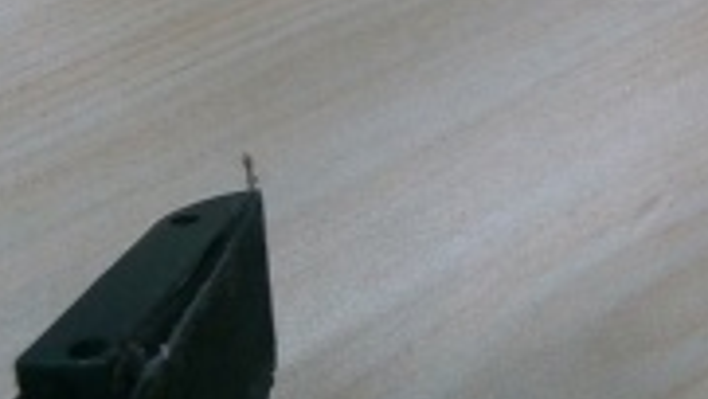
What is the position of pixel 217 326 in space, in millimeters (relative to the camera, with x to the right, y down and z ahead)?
(-12, 11, 81)

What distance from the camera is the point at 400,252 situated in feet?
0.433

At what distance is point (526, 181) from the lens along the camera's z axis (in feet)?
0.448

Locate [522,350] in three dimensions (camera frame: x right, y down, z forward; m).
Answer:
(0.025, 0.022, 0.125)

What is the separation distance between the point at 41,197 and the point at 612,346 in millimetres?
89

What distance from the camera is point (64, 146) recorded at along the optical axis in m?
0.141

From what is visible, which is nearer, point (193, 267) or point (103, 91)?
point (193, 267)

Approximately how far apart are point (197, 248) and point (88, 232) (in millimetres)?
58

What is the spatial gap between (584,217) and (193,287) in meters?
0.076

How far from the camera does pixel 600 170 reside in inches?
5.40

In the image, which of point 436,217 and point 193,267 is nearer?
point 193,267

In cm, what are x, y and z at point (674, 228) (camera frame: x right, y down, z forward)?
(5.2, 0.5, 13.2)

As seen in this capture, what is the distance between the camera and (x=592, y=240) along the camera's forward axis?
0.132 meters

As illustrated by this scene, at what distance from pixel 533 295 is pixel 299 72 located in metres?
0.054

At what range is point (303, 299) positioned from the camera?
12.9cm

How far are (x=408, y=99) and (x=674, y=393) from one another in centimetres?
6.4

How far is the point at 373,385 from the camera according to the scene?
0.404 ft

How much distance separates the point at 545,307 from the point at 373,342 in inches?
1.04

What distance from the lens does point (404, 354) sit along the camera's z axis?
0.125 m

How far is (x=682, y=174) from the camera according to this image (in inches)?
5.38
